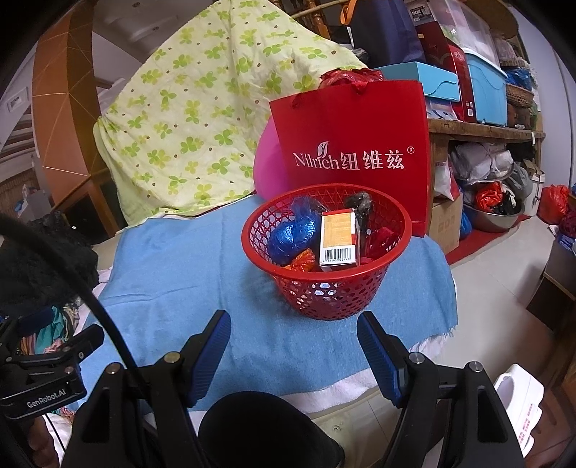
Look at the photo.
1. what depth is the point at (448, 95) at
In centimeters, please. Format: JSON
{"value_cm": 44.6}
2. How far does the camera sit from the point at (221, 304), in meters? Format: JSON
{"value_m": 0.404}
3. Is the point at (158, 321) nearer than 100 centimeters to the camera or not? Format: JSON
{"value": true}
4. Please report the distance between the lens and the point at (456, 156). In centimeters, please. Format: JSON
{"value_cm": 85.5}
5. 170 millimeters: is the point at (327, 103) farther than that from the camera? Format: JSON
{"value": true}
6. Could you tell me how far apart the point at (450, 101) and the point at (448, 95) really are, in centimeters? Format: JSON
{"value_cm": 6.4}
